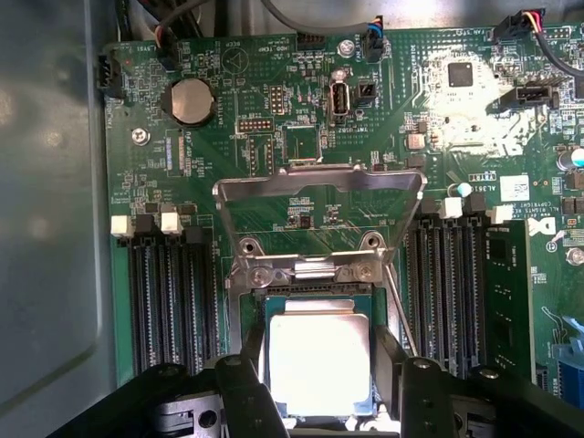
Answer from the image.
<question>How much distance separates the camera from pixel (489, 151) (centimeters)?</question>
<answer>That's 16 cm.</answer>
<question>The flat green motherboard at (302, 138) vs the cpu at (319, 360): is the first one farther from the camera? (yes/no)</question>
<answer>yes</answer>
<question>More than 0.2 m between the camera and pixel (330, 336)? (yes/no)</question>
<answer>no</answer>
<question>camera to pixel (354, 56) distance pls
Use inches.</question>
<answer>Approximately 6 in.</answer>
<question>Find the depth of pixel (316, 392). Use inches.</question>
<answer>Around 5 in.</answer>
